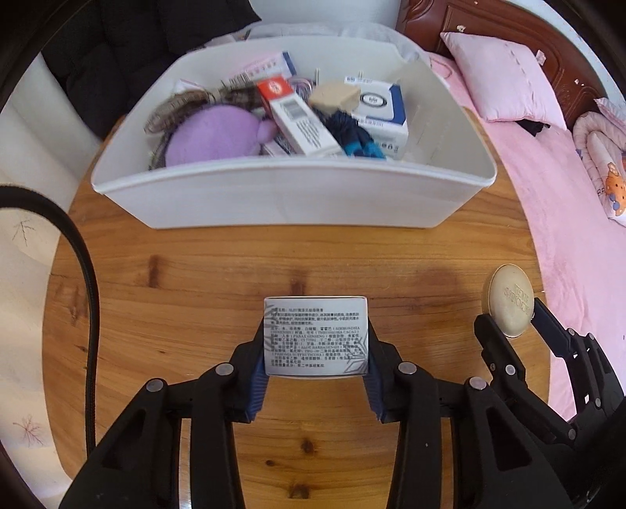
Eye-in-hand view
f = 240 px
Q1. Identify the one closer to the camera: pixel (357, 257) or pixel (333, 350). Tell me briefly.
A1. pixel (333, 350)

Q2. Tell me how far into the scene pixel (289, 315) sits, measured from the camera. I need it in centimetres. Answer in a sentence.
A2. The depth is 9.7 cm.

Q3. I want to know how far pixel (383, 435) is from the camera. I need it in centimetres. Tell me briefly.
A3. 14.5 cm, roughly.

Q4. What distance separates pixel (506, 252) from the camera in centimetres? Tell me briefly.
A4. Somewhere near 19.6 cm.

Q5. Which has the larger distance to the camera, pixel (238, 308) or pixel (455, 413)? Answer in a sentence.
A5. I think pixel (238, 308).

Q6. Could you tell me how far apart pixel (383, 435) and pixel (455, 413) really are in centimetres? Tell me briefly.
A6. 11.8 cm

Q7. Judging from the image, how far is pixel (238, 308) from pixel (357, 257) in centimetres? Answer in a sentence.
A7. It comes to 10.8 cm.

Q8. distance pixel (506, 252) and pixel (333, 350)
I need it in centimetres. Tell me briefly.
A8. About 22.7 cm, straight-line.

